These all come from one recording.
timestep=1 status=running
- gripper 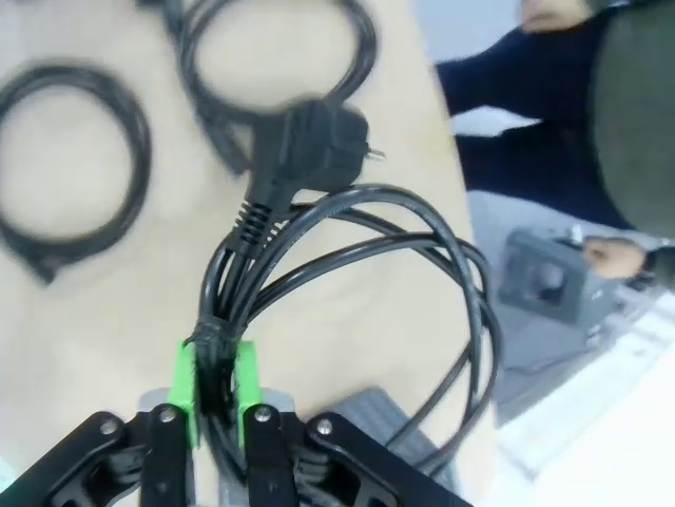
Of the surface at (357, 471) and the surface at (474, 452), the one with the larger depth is the surface at (474, 452).
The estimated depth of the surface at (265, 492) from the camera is 7.5 centimeters.
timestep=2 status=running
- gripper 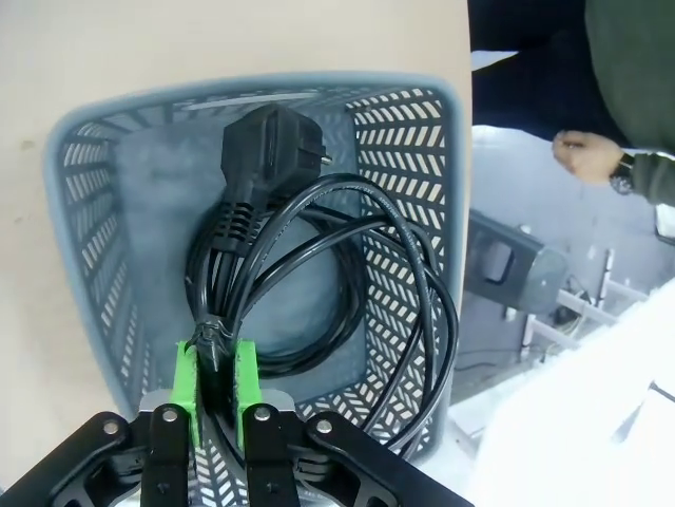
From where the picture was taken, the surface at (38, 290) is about 32.6 centimeters away.
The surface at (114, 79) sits 27.5 centimeters from the camera.
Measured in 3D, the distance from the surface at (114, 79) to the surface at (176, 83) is 6.6 centimeters.
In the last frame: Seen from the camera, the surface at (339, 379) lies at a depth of 39.3 centimeters.
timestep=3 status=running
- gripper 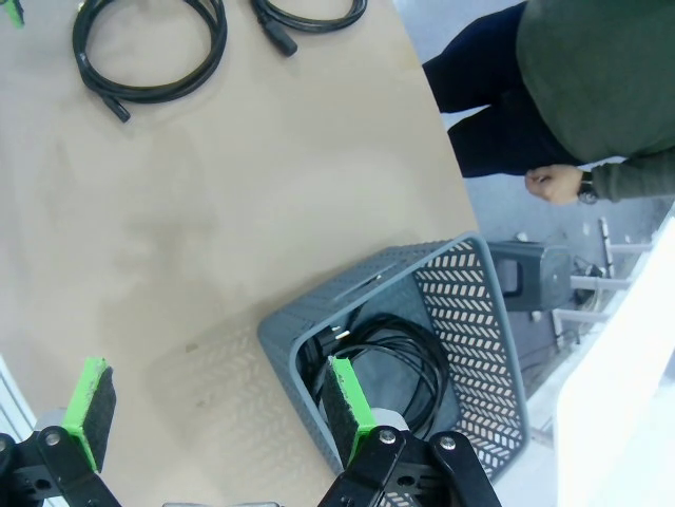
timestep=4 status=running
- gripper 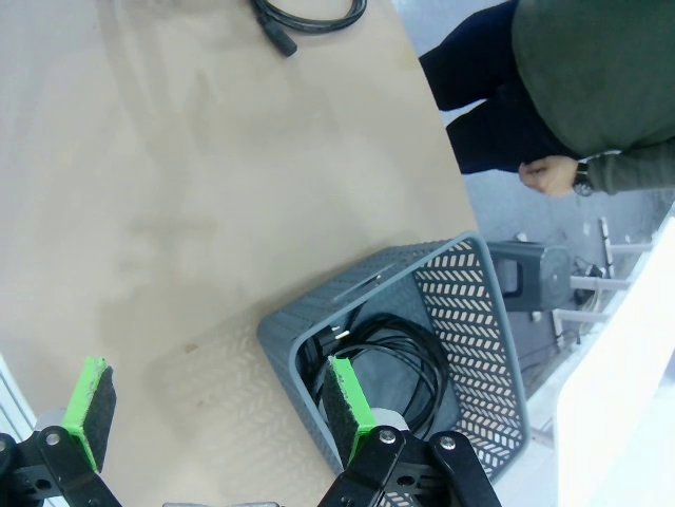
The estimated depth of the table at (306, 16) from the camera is 39.1 centimeters.
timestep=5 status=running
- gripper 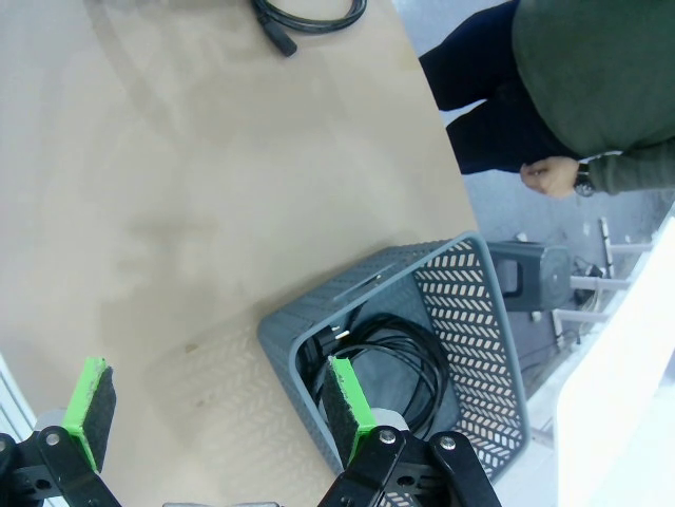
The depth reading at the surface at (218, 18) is 39.0 centimeters.
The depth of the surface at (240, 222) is 38.2 centimeters.
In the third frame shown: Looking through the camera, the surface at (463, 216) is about 38.2 centimeters away.
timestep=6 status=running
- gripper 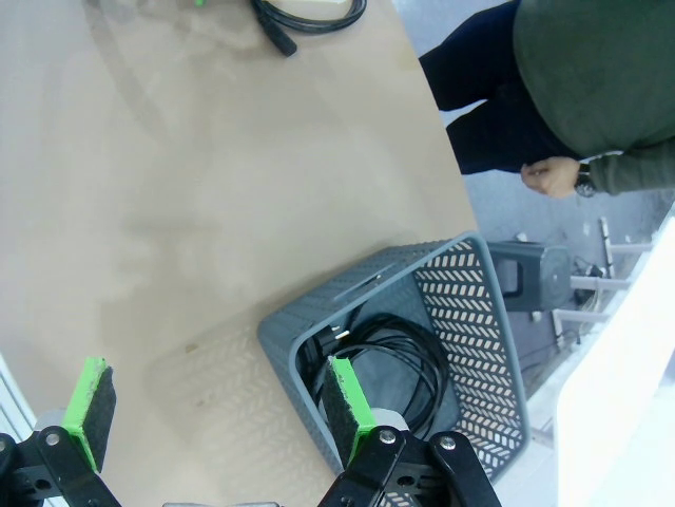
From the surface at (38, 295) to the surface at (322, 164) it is 35.6 centimeters.
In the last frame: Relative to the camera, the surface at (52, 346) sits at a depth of 35.7 centimeters.
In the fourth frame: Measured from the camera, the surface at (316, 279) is 37.9 centimeters away.
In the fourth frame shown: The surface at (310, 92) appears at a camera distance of 38.7 centimeters.
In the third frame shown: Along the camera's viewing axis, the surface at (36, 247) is 34.7 centimeters out.
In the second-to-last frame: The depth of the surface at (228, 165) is 38.4 centimeters.
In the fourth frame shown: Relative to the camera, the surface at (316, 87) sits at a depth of 38.7 centimeters.
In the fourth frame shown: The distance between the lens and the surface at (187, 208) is 38.2 centimeters.
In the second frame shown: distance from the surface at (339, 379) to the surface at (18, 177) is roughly 40.4 centimeters
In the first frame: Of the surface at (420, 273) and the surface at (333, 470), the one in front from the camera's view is the surface at (333, 470).
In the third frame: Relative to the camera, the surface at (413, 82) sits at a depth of 38.7 centimeters.
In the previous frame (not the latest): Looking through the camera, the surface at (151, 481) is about 36.9 centimeters away.
